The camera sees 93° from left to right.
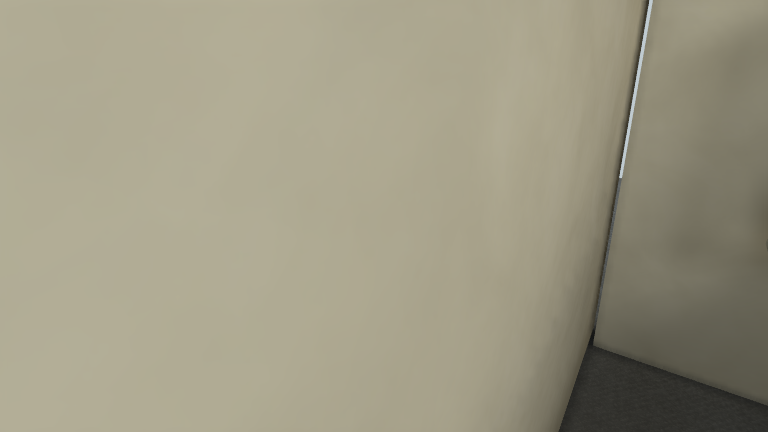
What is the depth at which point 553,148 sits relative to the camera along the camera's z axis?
21.93 inches

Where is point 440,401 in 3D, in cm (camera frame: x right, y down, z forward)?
(5.8, 19.2, 37.8)

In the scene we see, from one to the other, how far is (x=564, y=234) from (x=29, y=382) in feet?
2.631

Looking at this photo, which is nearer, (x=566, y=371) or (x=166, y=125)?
(x=166, y=125)

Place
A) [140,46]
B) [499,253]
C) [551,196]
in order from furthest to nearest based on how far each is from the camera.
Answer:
1. [551,196]
2. [499,253]
3. [140,46]

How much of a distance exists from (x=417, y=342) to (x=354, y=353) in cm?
8.7

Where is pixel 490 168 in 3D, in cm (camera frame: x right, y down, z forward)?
(10.8, -4.8, 37.2)

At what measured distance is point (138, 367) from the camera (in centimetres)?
13.5

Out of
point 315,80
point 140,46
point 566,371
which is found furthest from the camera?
point 566,371

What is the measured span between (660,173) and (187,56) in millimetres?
1525

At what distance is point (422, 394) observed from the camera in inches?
13.36

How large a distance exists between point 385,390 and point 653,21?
1.368 metres

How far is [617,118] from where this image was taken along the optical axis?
1089 mm

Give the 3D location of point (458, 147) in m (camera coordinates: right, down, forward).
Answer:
(0.063, -0.058, 0.307)

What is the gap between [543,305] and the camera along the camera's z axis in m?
0.714

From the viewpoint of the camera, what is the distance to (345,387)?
0.241 m

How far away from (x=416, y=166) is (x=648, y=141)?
1332 millimetres

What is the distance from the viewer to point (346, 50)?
18.8 cm

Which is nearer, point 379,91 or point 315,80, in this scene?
point 315,80

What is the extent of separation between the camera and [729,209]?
3.891 ft

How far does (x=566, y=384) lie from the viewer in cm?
129.3

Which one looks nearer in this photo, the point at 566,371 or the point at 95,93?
the point at 95,93

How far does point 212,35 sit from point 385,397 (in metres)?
0.265
